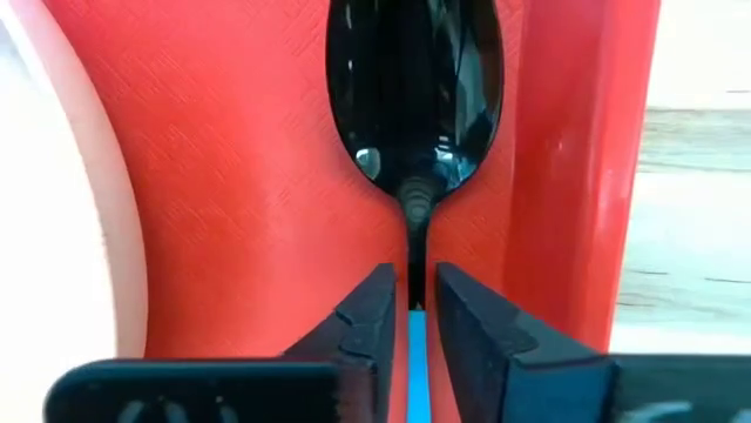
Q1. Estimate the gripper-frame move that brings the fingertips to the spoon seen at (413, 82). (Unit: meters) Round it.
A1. 0.00 metres left, 0.05 metres up, 0.00 metres forward

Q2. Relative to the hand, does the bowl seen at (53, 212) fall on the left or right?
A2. Left

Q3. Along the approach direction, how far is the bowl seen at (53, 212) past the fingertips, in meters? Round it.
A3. 0.02 metres

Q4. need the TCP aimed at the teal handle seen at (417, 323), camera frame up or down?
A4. Down

